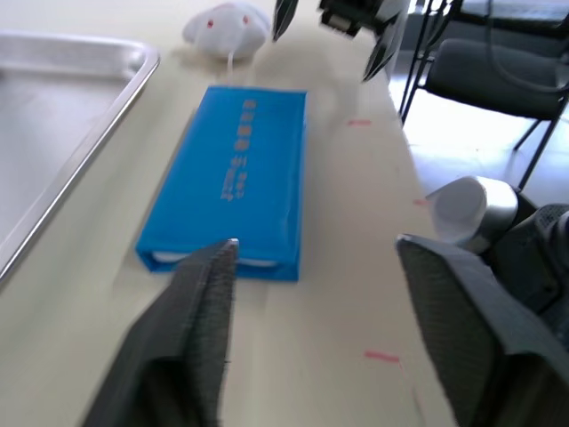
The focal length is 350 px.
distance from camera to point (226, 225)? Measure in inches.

7.0

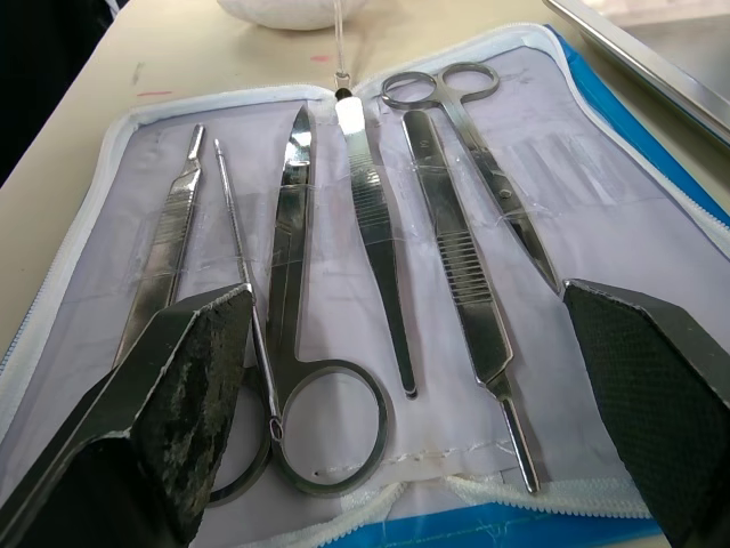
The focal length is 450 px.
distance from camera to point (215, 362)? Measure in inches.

3.1

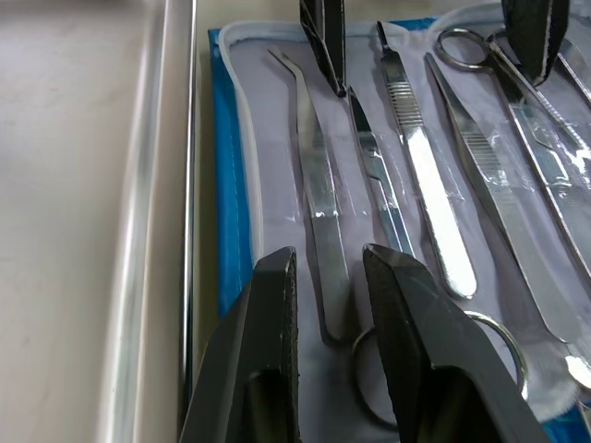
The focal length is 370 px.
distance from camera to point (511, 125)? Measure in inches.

5.2

